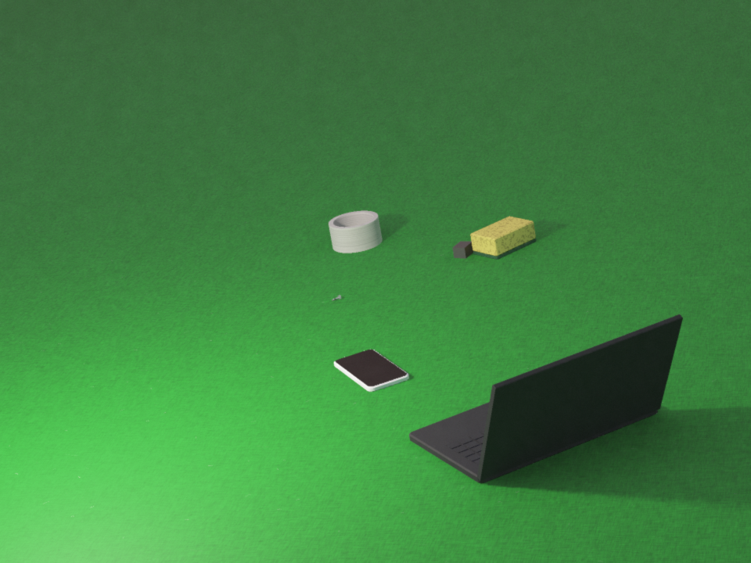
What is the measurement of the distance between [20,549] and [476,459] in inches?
25.29

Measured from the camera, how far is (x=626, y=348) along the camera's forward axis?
273.3 centimetres

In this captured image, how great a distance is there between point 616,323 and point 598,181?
28.52 inches

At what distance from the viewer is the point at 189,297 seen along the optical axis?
12.030 feet

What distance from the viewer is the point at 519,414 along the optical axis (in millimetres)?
2705

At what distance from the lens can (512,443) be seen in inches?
108.05

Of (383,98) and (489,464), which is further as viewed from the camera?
(383,98)

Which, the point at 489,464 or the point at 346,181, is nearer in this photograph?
the point at 489,464

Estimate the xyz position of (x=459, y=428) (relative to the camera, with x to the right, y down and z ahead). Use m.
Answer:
(0.120, 0.211, 2.921)

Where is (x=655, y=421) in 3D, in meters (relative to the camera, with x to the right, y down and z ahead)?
(0.393, 0.196, 2.866)

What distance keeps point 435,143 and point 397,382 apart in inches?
49.52

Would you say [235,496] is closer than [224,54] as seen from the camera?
Yes

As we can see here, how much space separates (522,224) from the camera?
11.864ft

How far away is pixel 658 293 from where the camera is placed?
3.312 metres

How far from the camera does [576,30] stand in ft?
16.442

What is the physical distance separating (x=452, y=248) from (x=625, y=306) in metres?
0.442

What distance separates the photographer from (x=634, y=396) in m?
2.827
